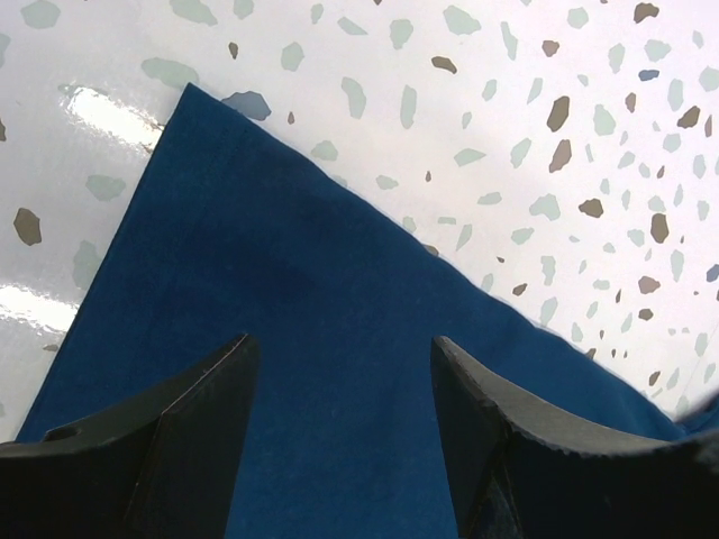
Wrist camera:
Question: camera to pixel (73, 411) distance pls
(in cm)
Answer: 17.9 centimeters or so.

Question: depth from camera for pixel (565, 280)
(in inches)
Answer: Looks like 10.3 inches.

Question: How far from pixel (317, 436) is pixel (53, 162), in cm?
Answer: Approximately 16.7 centimeters.

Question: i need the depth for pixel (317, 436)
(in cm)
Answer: 22.2 centimeters from the camera.

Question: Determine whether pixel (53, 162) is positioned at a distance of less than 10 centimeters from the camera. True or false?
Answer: False.

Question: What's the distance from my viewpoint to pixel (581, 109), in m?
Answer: Around 0.244 meters.

